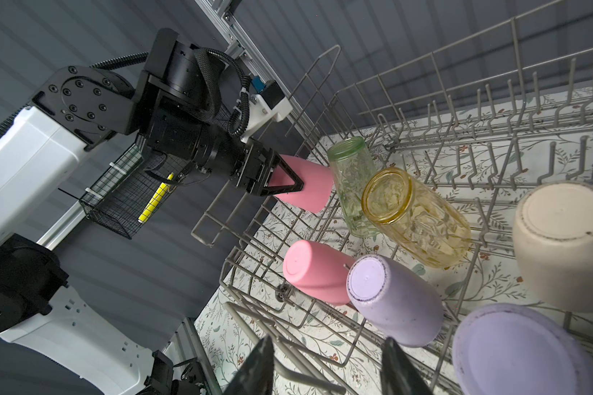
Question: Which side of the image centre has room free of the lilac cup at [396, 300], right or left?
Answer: Left

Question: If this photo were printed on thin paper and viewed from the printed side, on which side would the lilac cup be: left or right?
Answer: Right

